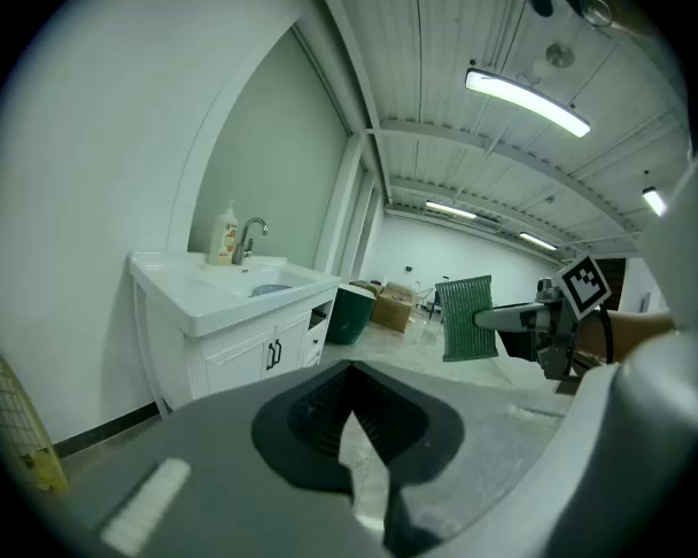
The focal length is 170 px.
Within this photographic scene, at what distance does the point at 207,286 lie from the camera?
17.13 inches

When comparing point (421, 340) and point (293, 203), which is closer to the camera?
point (293, 203)

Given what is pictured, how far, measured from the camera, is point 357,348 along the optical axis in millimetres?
1785

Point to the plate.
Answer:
(269, 288)

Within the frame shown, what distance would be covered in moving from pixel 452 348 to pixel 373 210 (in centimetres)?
364.7

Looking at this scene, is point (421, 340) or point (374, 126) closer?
point (374, 126)

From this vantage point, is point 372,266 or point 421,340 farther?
point 372,266

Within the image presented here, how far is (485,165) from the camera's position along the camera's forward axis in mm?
1953

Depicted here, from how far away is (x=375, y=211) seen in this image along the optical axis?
11.716 feet

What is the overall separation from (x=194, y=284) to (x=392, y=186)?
3.84 meters

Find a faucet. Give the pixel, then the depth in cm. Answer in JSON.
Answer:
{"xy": [240, 253], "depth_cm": 80.1}

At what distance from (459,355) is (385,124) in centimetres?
269.4

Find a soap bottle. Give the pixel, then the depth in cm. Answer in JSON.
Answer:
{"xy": [225, 234], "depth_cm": 65.4}

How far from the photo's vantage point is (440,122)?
154.8cm

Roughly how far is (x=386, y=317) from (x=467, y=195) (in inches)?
118.81

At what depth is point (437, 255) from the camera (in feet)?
13.70

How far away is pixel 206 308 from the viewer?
0.29 m

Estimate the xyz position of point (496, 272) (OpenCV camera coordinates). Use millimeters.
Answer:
(3972, -143, 3850)

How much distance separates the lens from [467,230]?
3829 mm

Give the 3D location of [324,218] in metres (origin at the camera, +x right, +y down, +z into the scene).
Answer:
(-0.301, -0.736, 2.027)
